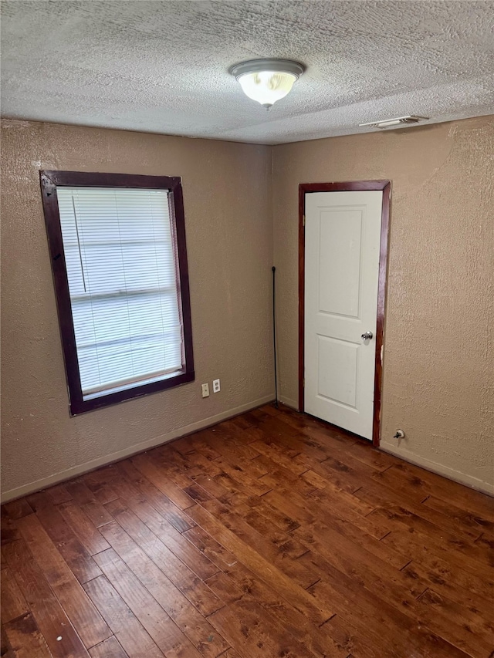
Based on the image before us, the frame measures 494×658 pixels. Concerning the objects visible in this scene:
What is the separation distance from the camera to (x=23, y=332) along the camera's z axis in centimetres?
290

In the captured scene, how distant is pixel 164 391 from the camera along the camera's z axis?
3645 mm

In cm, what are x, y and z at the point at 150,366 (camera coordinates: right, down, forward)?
(-75, 29, 356)

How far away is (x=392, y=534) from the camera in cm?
264

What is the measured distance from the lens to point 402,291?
3.21m

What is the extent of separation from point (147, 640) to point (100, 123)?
9.11ft

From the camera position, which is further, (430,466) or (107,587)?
(430,466)

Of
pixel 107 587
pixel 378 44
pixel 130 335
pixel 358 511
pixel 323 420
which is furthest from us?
pixel 323 420

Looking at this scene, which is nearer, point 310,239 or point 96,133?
point 96,133

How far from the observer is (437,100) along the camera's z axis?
7.32 ft

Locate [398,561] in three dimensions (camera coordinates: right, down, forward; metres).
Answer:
(0.80, 1.23, 2.43)

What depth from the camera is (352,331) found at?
11.8 feet

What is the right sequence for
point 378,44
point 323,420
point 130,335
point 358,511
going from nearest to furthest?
point 378,44 < point 358,511 < point 130,335 < point 323,420

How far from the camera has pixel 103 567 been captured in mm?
2467

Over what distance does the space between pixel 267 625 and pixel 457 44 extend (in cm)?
239

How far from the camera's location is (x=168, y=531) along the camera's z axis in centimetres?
273

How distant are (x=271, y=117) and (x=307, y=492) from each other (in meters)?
2.34

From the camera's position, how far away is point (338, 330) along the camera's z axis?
371 cm

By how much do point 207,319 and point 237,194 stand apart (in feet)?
3.50

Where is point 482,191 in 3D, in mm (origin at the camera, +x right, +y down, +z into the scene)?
(1393, -812, 2719)

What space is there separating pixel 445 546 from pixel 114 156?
314cm

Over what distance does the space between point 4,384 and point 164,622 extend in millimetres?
1698

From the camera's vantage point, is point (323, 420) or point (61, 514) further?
point (323, 420)
